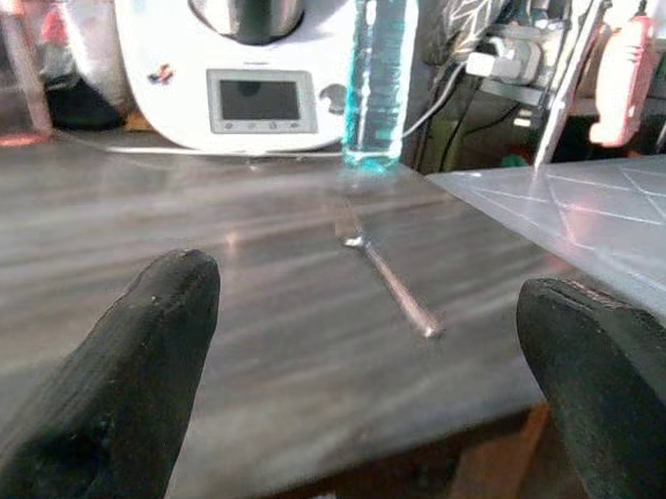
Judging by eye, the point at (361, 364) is 24.2 centimetres from the camera.
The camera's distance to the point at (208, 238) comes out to 36.0 centimetres.
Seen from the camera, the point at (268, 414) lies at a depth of 20.9 centimetres.
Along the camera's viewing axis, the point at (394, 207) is 44.2 centimetres out.
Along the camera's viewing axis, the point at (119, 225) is 37.2 centimetres out.
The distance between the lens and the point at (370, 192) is 47.8 centimetres.
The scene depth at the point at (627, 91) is 53.1 centimetres.
